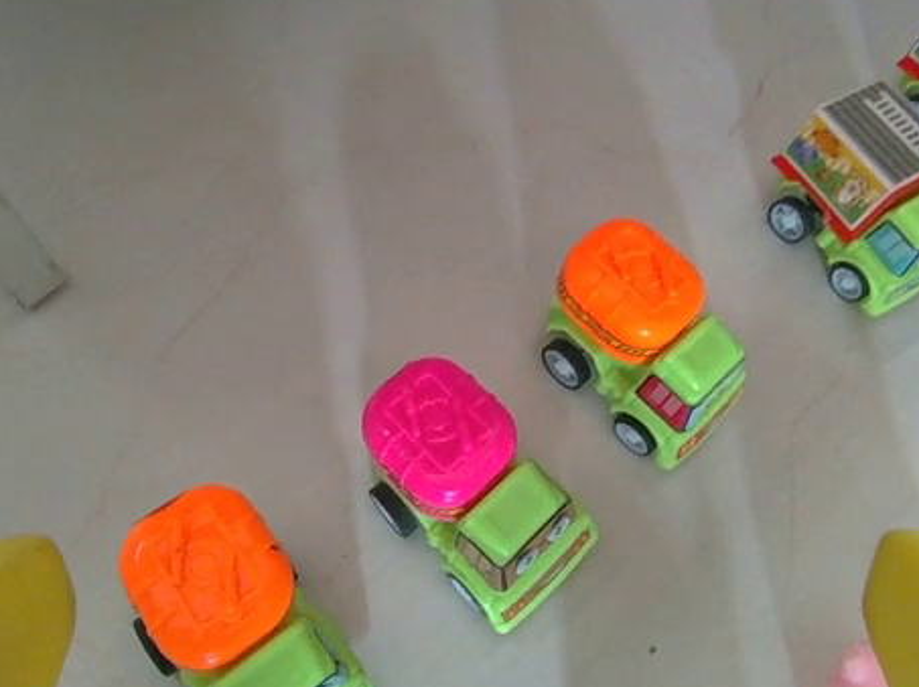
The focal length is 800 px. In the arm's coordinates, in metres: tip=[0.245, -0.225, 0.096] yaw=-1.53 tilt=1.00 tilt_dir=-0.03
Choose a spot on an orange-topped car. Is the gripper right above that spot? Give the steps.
Orange-topped car: pixel (629, 325)
Spot straight below the gripper: (426, 654)
Gap right in the image ≈ 0.040 m
Gap up in the image ≈ 0.059 m
Image right, in the arm's axes = (cos(yaw), sin(yaw)) = (cos(-1.53), sin(-1.53)) = (0.041, -0.999)
Image up, in the arm's axes = (-sin(yaw), cos(yaw)) = (0.999, 0.041)
Move = gap right × image right + gap up × image up = 0.040 × (0.041, -0.999) + 0.059 × (0.999, 0.041) = (0.061, -0.038) m
Target = tip + move = (0.245, -0.225) + (0.061, -0.038) = (0.306, -0.263) m
Length of the move = √(0.061² + (-0.038)²) = 0.072 m
Lined up (within 0.02 m)? 0.072 ≥ 0.02, so no
